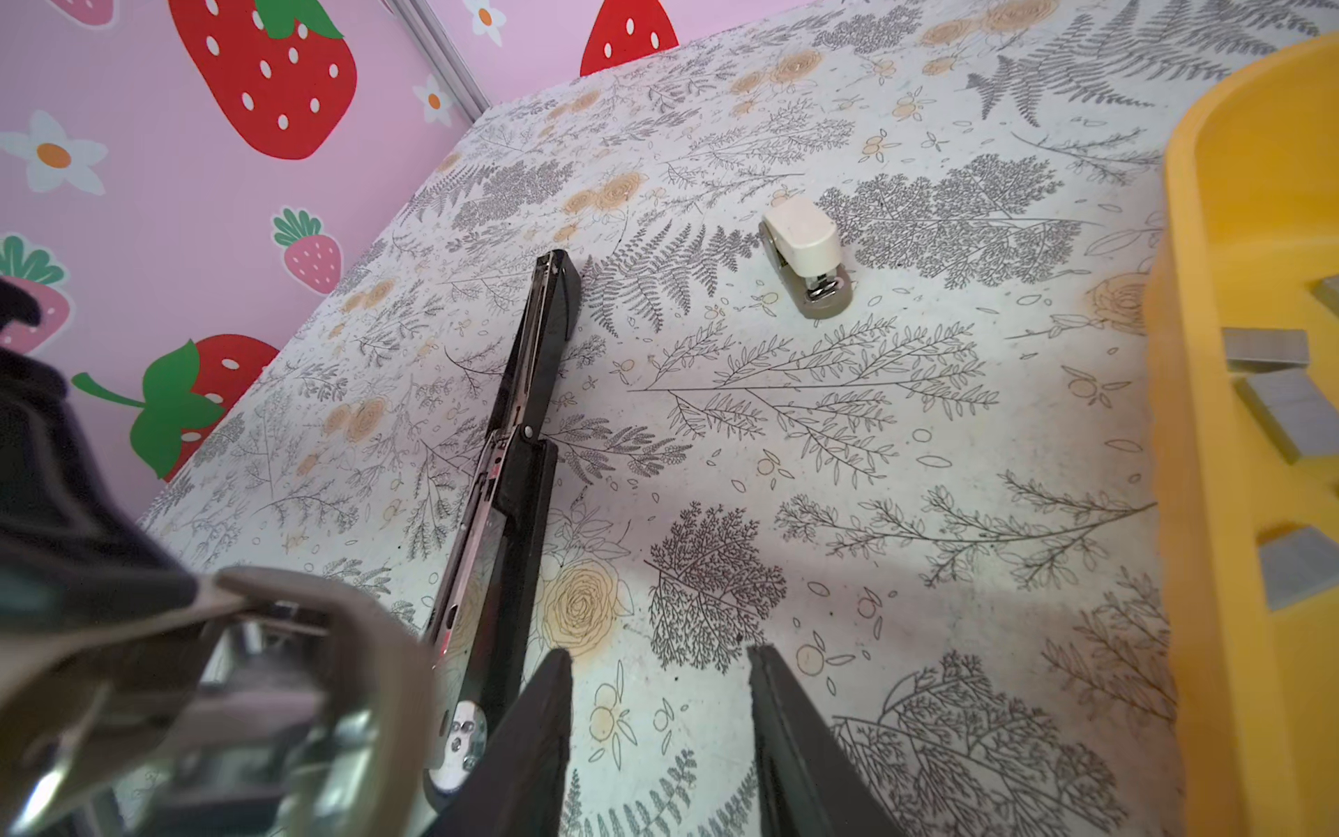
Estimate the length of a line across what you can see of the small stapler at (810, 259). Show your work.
Physical size ≈ 5.8 cm
Edges: (784, 202), (835, 313)
Size in the image = √((835 - 784)² + (313 - 202)²) = 122 px
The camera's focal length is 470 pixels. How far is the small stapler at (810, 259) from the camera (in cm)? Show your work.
Depth = focal length × physical size / size in the image = 470 × 5.8 / 122 = 22.3 cm
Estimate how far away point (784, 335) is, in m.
0.241
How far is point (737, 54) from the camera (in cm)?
44.3
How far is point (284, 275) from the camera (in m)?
0.561
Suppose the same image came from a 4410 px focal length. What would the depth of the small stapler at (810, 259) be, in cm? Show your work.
Depth = focal length × physical size / size in the image = 4410 × 5.8 / 122 = 209.7 cm
